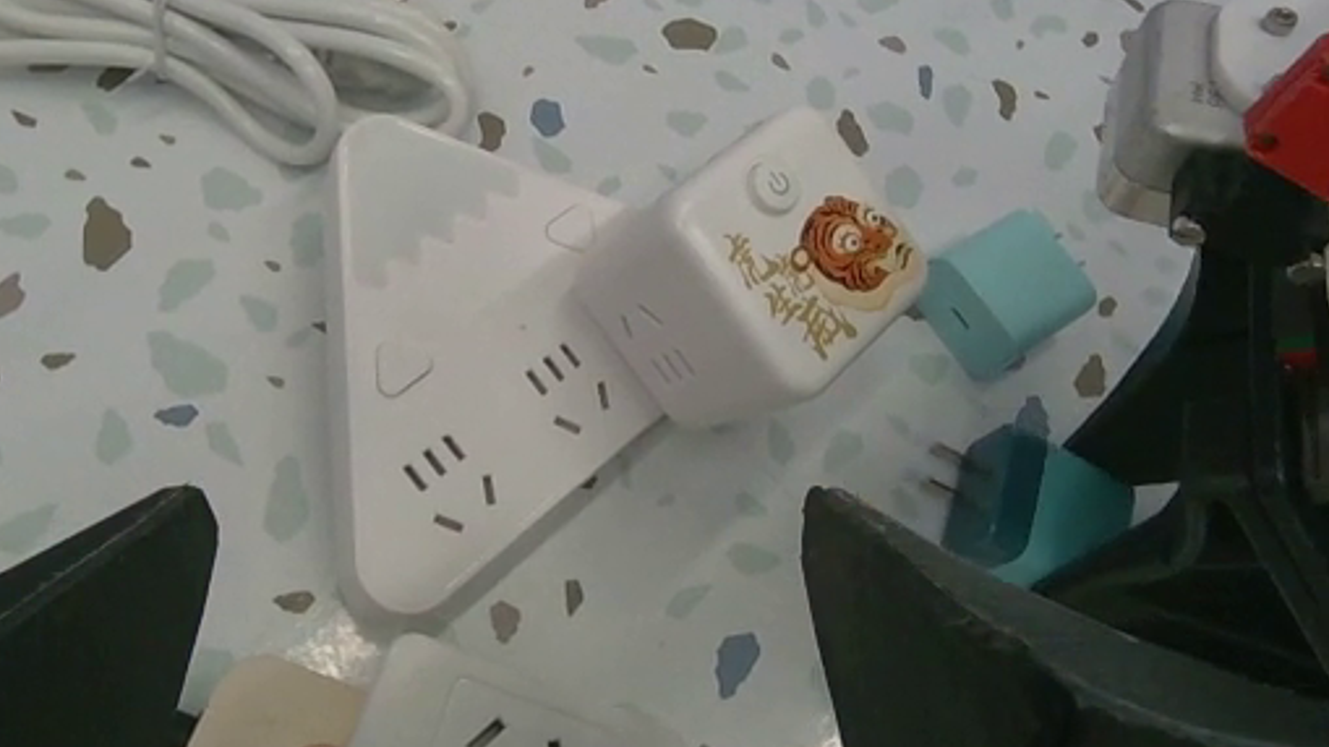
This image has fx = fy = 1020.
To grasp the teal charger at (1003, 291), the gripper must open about 4.8 centimeters.
